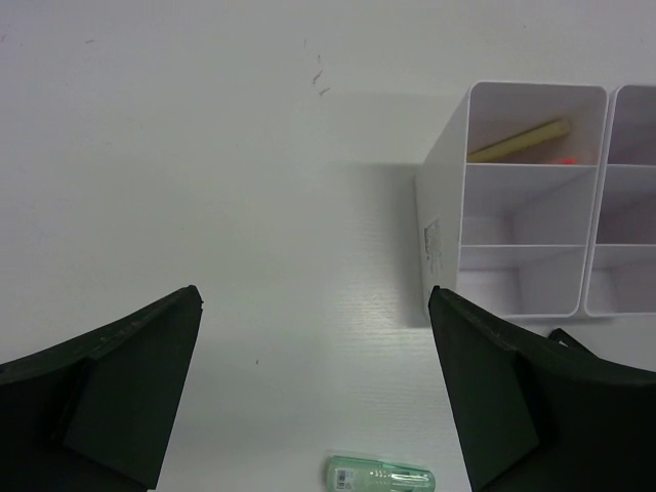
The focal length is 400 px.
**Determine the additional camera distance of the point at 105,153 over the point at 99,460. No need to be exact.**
~273 millimetres

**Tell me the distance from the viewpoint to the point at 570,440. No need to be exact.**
~64 millimetres

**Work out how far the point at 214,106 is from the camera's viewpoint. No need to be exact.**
~378 millimetres

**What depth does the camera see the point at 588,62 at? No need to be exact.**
~426 millimetres

